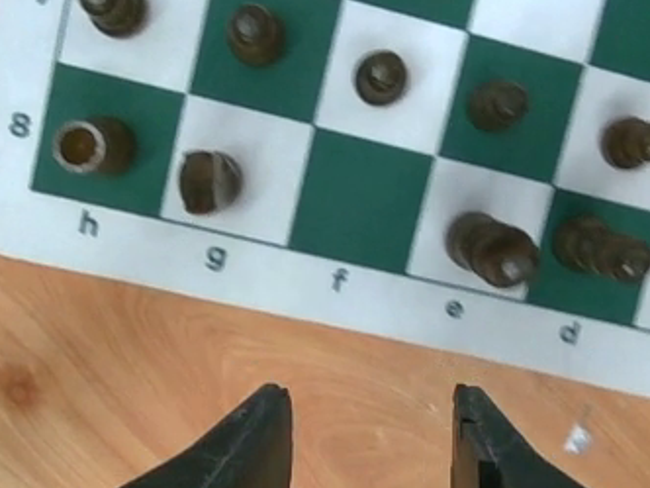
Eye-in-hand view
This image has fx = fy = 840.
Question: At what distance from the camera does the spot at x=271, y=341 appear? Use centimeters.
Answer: 25.7 cm, roughly.

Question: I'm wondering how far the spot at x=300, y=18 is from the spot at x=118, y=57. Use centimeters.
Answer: 5.2 cm

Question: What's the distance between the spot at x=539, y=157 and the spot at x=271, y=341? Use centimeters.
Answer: The distance is about 9.8 cm.

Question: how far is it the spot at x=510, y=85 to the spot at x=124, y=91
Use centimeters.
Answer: Best guess: 10.8 cm.

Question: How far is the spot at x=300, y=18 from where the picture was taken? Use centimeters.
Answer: Maybe 24.6 cm.

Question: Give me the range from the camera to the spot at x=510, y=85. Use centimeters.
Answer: Roughly 22.4 cm.

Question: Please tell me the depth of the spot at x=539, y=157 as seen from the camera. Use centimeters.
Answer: Roughly 25.1 cm.

